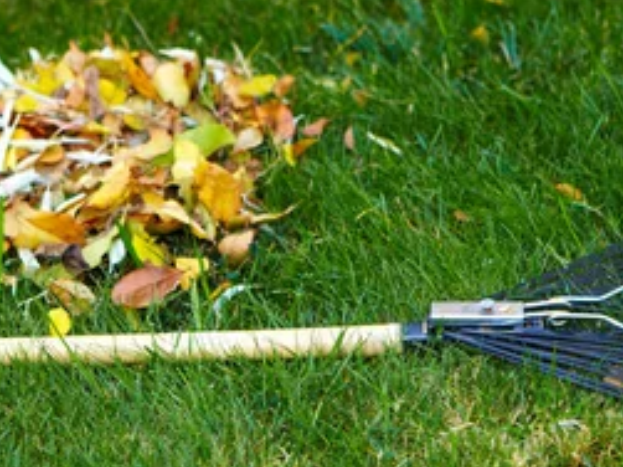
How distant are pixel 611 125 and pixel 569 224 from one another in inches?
15.8

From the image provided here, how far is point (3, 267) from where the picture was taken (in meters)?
2.99

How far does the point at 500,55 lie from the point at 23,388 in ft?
5.20

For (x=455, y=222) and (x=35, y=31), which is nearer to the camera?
(x=455, y=222)

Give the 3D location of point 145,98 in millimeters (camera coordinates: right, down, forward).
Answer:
(-393, -319, 3325)

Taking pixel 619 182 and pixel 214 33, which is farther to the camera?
pixel 214 33

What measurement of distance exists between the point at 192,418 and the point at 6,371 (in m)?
0.40

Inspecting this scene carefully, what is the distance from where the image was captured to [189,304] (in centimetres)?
295

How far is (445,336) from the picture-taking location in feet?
8.96

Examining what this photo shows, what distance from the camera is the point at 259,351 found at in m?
2.71

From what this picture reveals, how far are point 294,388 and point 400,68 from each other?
3.89 feet

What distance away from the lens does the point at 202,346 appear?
2.72 meters

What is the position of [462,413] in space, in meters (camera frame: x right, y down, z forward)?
(0.28, 0.33, 2.61)

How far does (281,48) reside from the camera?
12.2 feet

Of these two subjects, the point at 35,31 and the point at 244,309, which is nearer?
the point at 244,309

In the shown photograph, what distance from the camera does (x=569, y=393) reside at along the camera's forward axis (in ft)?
8.66

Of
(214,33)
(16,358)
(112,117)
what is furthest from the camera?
(214,33)

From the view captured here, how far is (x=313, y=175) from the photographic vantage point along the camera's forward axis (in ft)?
10.5

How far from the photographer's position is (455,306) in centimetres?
273

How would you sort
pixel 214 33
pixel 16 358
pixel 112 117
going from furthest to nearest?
pixel 214 33 → pixel 112 117 → pixel 16 358

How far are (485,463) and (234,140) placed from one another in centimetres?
108

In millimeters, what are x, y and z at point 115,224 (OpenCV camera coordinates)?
(-418, -19, 2995)

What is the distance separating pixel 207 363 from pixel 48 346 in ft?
1.03
